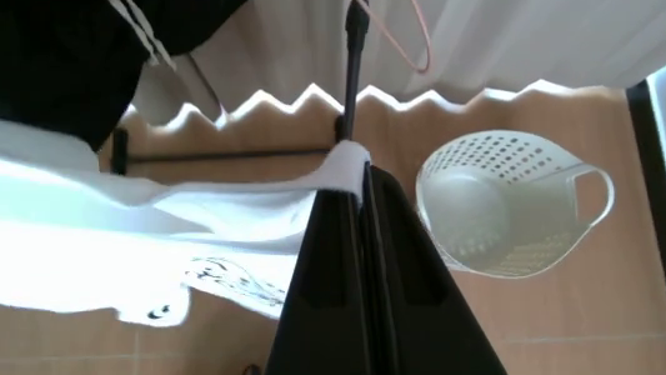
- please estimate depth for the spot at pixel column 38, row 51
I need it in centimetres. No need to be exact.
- 46 centimetres.
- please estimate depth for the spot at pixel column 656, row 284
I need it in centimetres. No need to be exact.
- 129 centimetres.
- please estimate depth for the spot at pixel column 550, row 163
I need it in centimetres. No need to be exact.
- 110 centimetres.
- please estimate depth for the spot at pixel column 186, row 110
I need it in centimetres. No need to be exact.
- 142 centimetres.
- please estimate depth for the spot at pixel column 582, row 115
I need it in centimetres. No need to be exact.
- 142 centimetres.
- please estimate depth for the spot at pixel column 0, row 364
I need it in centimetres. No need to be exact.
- 120 centimetres.
